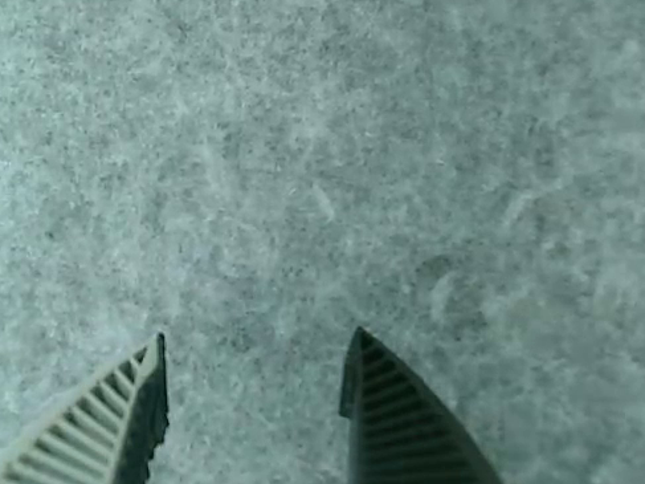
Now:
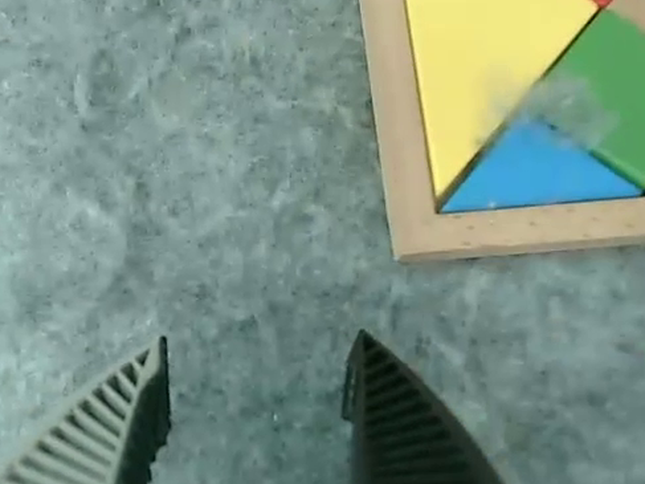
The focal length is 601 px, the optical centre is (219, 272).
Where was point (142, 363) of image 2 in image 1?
on the gripper
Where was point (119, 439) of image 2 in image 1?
on the gripper
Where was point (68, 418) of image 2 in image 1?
on the gripper
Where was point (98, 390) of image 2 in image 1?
on the gripper
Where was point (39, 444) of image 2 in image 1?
on the gripper
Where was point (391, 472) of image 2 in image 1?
on the gripper
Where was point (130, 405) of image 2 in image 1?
on the gripper
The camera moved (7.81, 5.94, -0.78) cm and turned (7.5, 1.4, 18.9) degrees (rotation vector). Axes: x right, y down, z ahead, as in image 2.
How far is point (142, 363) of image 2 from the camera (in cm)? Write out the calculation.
Match in image 1: it moves with the camera, so can't triangulate
Depth by eye ~ 12.0 cm
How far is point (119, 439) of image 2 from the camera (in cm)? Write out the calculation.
Match in image 1: it moves with the camera, so can't triangulate
Depth by eye ~ 9.7 cm
